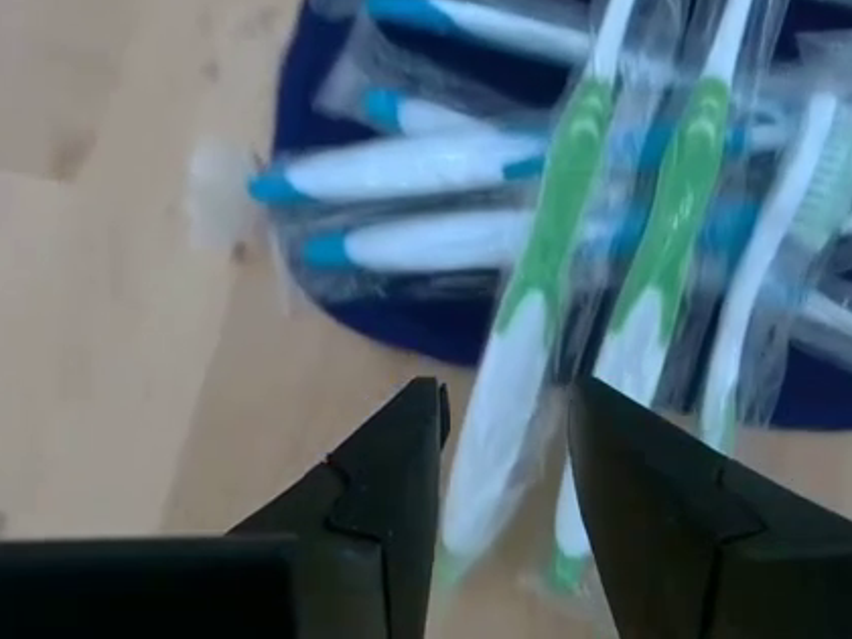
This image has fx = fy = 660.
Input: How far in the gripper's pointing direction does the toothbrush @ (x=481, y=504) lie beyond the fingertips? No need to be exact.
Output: Around 3 cm
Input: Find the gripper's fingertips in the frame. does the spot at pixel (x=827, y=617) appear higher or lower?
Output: Lower
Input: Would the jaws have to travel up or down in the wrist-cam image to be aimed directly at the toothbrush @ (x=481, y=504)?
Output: Down
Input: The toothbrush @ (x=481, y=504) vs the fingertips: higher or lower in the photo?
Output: Lower
